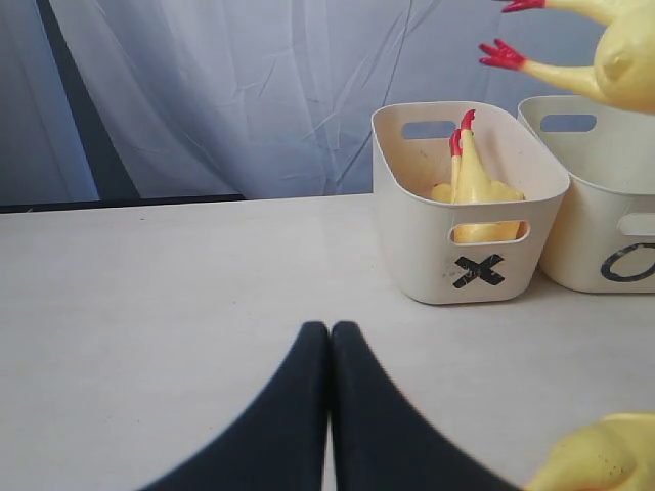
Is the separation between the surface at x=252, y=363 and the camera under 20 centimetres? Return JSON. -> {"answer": false}
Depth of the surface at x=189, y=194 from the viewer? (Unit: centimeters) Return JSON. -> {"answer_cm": 104.8}
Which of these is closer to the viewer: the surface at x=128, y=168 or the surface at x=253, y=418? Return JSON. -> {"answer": "surface at x=253, y=418"}
